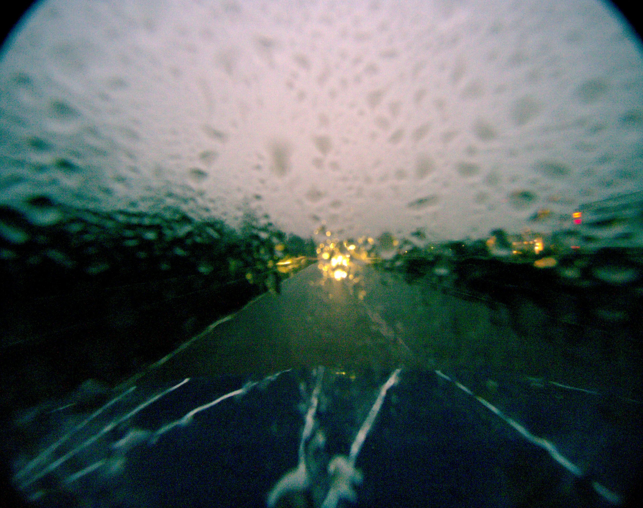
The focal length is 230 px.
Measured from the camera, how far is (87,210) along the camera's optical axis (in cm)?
808

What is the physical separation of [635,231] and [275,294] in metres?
82.2

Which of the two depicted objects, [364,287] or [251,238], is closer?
[364,287]

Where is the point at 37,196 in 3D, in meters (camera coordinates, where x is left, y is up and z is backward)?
(9.49, 1.99, -7.51)

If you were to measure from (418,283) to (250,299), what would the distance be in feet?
27.2

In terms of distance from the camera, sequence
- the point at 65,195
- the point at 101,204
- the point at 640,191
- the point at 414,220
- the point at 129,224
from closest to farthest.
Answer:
the point at 414,220 < the point at 65,195 < the point at 101,204 < the point at 129,224 < the point at 640,191

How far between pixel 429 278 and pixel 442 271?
5.95 ft

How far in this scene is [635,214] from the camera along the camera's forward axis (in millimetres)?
49428

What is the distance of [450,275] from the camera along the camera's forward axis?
10347 millimetres

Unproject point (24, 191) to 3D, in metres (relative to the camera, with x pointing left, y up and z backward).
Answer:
(10.17, 2.20, -7.71)

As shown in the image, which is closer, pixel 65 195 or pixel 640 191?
pixel 65 195

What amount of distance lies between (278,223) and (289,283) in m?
23.9

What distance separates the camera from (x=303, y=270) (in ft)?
84.2

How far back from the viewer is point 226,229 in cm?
2064

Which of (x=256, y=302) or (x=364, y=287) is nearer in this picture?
(x=256, y=302)

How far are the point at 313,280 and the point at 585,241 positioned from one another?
88.7 meters

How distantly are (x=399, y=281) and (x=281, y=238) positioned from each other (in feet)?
84.8

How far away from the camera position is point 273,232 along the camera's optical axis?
32040mm

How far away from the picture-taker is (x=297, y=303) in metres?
8.03

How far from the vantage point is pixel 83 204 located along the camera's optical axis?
8.40m

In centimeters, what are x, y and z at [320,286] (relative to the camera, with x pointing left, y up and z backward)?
(14, -159, -1199)

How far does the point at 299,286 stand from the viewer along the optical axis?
12.5 m

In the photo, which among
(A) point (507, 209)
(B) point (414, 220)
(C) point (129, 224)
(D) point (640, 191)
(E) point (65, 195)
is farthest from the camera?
(D) point (640, 191)
